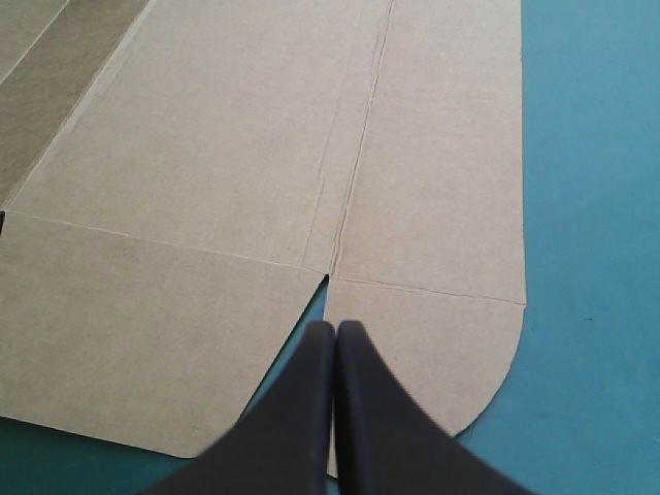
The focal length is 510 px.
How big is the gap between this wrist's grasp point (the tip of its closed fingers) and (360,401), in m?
0.04

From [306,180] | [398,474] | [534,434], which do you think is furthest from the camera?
[306,180]

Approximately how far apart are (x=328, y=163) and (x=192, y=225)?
90mm

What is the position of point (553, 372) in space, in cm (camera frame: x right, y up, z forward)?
(10.3, -6.9, 23.7)

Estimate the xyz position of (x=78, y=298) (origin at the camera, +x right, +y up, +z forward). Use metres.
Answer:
(-0.130, -0.039, 0.267)

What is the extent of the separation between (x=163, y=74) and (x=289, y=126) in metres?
0.11

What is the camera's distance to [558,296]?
258mm

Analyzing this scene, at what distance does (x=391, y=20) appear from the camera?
0.40 metres

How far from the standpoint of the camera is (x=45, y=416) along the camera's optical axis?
23.4 cm

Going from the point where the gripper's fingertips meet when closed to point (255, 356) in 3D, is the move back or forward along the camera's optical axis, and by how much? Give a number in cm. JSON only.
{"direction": "forward", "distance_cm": 12.4}

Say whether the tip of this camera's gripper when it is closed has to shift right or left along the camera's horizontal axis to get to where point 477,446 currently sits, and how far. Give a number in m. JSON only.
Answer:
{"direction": "right", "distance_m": 0.063}

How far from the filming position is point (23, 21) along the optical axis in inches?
16.21

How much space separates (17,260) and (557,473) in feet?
0.94

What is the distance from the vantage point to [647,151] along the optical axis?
1.014ft

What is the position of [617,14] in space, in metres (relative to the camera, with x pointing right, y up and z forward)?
(0.216, 0.157, 0.386)

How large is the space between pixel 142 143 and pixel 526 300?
0.25 meters

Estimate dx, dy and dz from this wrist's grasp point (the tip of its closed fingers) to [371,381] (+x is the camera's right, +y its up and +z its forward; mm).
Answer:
(6, 4, -32)

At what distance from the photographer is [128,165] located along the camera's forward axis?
0.32 metres

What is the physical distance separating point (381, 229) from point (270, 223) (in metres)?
0.06

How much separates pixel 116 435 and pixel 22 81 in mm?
265

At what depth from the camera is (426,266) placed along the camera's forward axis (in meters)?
0.27

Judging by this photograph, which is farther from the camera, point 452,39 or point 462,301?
point 452,39

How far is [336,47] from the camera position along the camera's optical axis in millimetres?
381

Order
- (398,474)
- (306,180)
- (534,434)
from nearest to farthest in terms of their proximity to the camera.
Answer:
(398,474), (534,434), (306,180)

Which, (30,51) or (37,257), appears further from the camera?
(30,51)

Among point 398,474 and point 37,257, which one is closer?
point 398,474

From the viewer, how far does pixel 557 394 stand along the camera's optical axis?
0.758ft
